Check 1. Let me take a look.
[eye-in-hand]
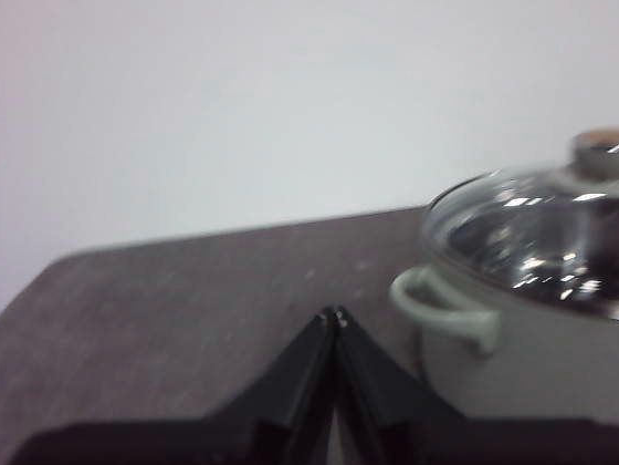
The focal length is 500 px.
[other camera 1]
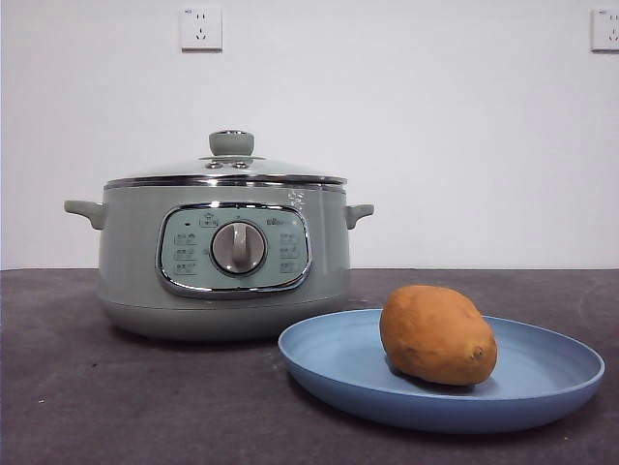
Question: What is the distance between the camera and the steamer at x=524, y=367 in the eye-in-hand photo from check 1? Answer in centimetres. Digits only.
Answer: 26.1

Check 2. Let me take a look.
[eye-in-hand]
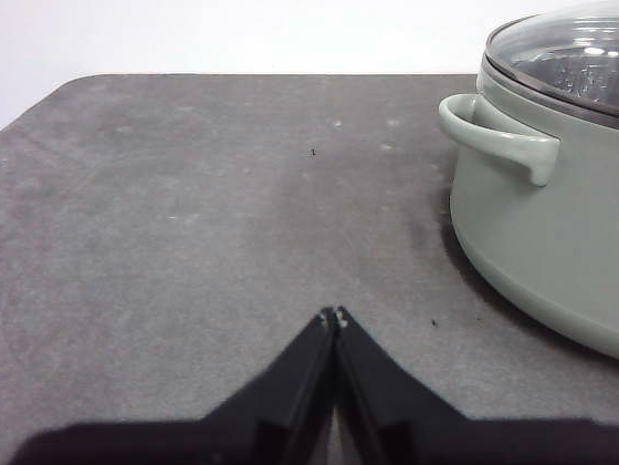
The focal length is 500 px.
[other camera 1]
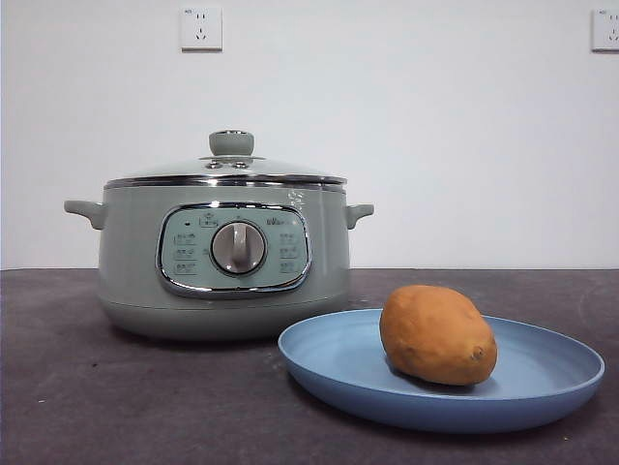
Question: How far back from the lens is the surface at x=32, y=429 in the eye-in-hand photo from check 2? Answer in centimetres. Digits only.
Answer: 24.8

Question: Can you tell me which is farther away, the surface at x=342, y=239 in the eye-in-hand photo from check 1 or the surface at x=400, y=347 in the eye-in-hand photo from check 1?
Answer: surface at x=342, y=239 in the eye-in-hand photo from check 1

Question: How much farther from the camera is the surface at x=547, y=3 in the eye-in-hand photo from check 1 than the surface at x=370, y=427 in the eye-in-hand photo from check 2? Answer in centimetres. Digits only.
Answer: 64.2

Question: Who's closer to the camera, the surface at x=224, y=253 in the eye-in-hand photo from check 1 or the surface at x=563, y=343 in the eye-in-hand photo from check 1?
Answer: surface at x=563, y=343 in the eye-in-hand photo from check 1

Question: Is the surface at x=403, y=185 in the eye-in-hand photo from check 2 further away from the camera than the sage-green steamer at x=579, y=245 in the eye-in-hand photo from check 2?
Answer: Yep

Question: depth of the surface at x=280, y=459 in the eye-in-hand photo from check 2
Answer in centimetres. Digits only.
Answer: 6.8

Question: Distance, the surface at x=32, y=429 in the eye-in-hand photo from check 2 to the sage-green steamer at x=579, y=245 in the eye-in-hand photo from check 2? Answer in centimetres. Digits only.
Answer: 27.5

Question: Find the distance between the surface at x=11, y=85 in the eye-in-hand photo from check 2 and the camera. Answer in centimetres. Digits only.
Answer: 75.1

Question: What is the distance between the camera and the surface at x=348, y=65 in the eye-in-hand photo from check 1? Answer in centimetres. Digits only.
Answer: 73.7

